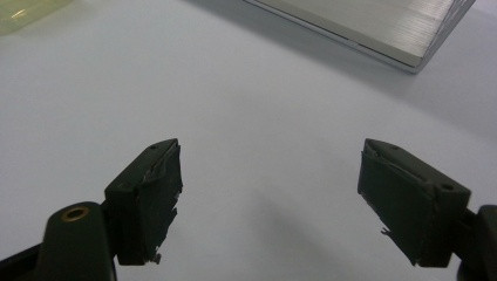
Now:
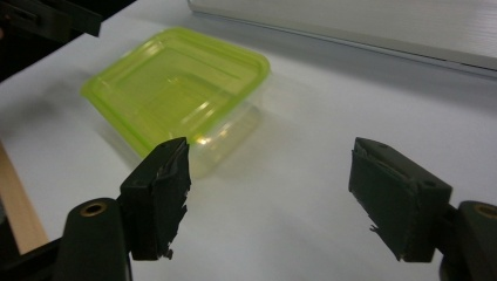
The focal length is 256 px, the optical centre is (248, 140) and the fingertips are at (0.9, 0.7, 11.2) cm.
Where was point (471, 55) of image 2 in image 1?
[375, 41]
